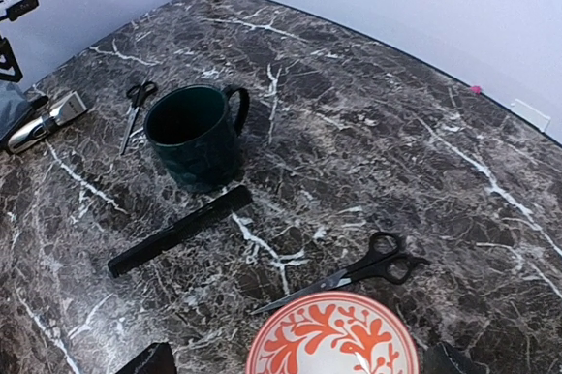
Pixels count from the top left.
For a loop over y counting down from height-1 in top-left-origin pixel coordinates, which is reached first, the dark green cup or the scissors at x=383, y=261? the scissors
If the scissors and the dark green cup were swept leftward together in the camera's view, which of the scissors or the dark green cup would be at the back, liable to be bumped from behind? the scissors
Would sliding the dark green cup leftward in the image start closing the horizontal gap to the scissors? no
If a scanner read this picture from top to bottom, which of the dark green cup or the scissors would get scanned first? the dark green cup
